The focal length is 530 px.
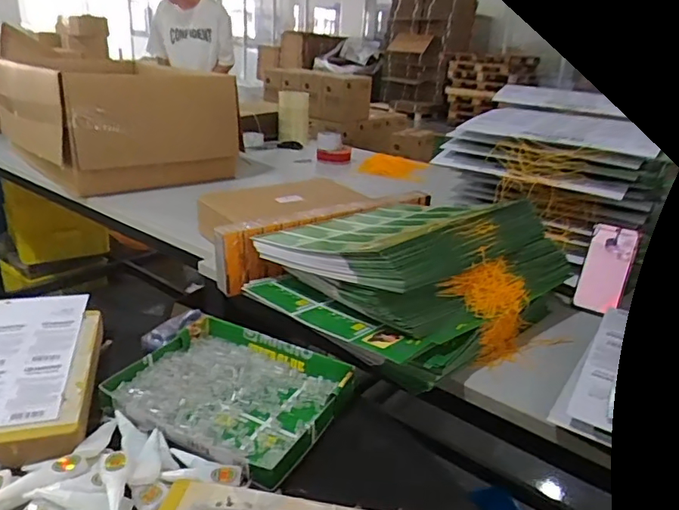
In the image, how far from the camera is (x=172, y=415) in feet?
2.079

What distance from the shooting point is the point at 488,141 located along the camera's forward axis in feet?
3.476

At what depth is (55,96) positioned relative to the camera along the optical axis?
1287 mm

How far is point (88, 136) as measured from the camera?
1.302m

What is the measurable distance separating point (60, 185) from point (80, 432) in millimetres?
1074

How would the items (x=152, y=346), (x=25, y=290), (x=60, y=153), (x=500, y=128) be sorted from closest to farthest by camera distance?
(x=152, y=346) < (x=500, y=128) < (x=60, y=153) < (x=25, y=290)

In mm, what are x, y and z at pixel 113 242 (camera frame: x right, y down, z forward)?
(-1049, -58, 2447)

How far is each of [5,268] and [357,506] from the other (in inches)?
96.25

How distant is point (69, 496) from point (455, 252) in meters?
0.529

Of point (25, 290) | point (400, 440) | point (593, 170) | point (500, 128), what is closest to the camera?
point (400, 440)

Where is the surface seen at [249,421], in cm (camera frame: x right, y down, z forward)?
(-11.0, 20.2, 64.3)

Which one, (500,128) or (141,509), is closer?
(141,509)

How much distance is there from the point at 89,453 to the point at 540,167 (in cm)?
84.5

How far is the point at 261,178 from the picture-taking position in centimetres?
176.6

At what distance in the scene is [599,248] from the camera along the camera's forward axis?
3.114 feet

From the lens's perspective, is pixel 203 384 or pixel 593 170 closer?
pixel 203 384

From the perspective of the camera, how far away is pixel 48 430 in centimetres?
55.1

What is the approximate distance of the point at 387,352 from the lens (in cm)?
67.4

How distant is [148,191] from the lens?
1.418 metres

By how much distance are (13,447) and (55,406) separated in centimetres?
5.8

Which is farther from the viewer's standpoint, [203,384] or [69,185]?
[69,185]

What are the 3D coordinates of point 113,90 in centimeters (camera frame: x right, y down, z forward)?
(-58.4, -42.4, 136.4)

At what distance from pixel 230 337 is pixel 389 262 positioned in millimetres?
283
